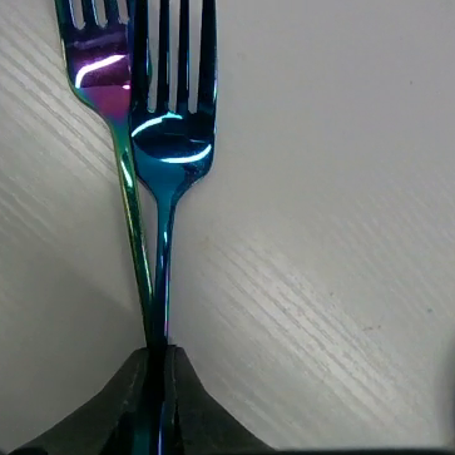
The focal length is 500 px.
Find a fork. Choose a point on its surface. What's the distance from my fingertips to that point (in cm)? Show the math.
Where the fingertips would meet: at (159, 358), depth ≈ 14.9 cm
Fork: at (172, 139), depth ≈ 13.4 cm
Ahead = object depth − fingertip depth = 13.4 − 14.9 = -1.5 cm
Right of the fingertips ≈ 0.4 cm
Down from the fingertips ≈ -6.1 cm
Distance = √(ahead² + right² + down²) = √((-1.5)² + 0.4² + (-6.1)²) = 6.3 cm
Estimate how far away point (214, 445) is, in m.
0.08
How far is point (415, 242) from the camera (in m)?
0.16
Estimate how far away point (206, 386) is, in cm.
15.5
